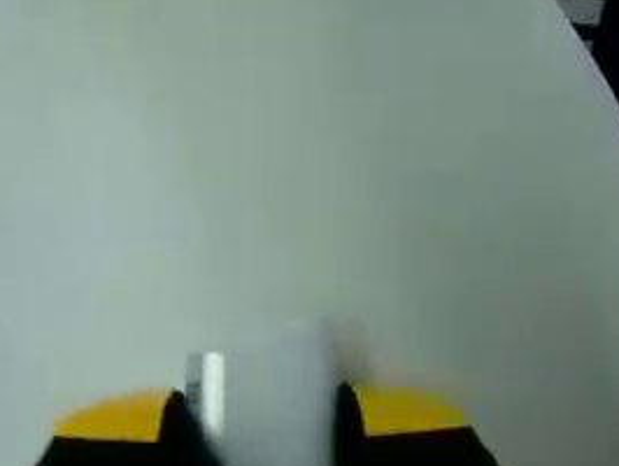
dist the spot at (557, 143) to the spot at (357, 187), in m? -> 0.082 m
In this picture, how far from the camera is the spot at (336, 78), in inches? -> 7.2 in
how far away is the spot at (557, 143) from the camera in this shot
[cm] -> 17.0 cm
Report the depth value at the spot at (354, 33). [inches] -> 7.6 in
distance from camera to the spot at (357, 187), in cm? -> 16.4 cm
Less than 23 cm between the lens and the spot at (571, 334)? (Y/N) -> Y
